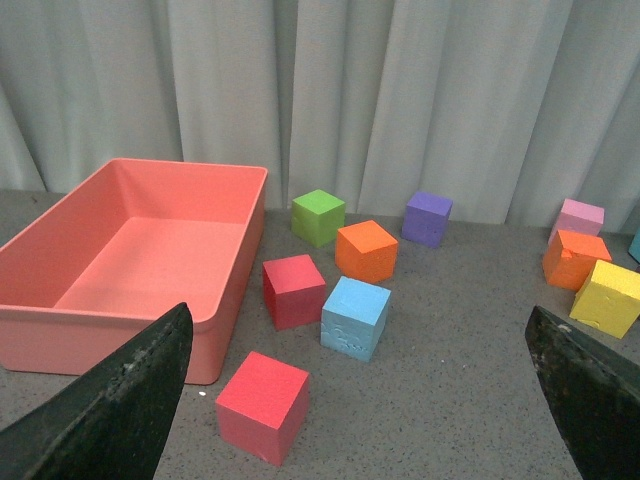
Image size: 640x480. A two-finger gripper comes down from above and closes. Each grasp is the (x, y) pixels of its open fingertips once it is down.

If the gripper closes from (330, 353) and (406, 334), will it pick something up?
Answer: No

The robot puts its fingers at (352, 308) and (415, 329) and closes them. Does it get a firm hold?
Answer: No

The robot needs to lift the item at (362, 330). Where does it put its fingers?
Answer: [[317, 312], [395, 325]]

